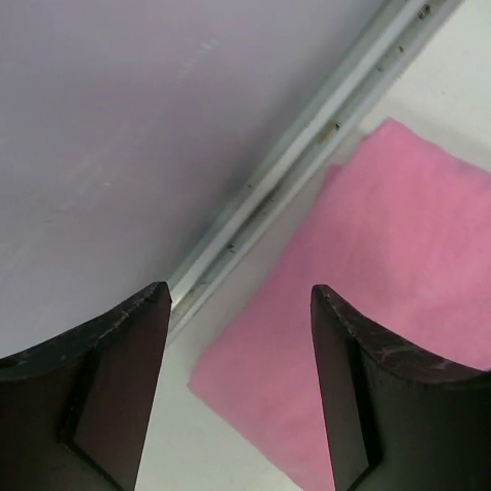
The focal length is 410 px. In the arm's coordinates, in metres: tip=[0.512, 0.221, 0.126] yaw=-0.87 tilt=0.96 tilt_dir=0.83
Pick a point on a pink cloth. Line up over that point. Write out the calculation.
Pink cloth: at (459, 261)
Where the gripper would land: (275, 284)
Offset right in the picture ≈ 0.107 m
Offset up in the picture ≈ 0.013 m
Picture right, in the arm's axes = (cos(yaw), sin(yaw)) = (cos(-0.87), sin(-0.87)) = (0.645, -0.764)
Picture up, in the arm's axes = (-sin(yaw), cos(yaw)) = (0.764, 0.645)
Move = offset right × picture right + offset up × picture up = 0.107 × (0.645, -0.764) + 0.013 × (0.764, 0.645) = (0.079, -0.073) m
New position = tip + move = (0.512, 0.221) + (0.079, -0.073) = (0.591, 0.148) m
Distance to move = √(0.079² + (-0.073)²) = 0.108 m
Lined up before the move (within 0.02 m)? 0.108 ≥ 0.02, so no
